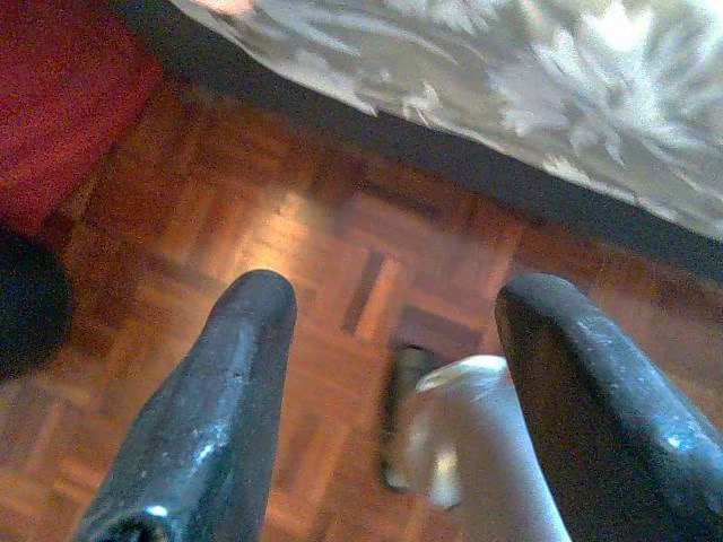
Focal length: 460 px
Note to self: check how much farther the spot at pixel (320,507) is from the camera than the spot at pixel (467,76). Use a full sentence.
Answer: Depth-wise, the spot at pixel (320,507) exceeds the spot at pixel (467,76) by 0.292 m.
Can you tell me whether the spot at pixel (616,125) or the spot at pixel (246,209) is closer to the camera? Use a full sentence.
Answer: Of the two, the spot at pixel (616,125) and the spot at pixel (246,209), the one nearest the camera is the spot at pixel (616,125).
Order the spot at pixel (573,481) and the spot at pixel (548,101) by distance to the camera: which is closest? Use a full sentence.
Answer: Checking the spot at pixel (573,481) against the spot at pixel (548,101), the one with less depth is the spot at pixel (573,481).
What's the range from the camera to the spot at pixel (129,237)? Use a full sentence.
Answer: The camera sees the spot at pixel (129,237) at a depth of 0.707 m.
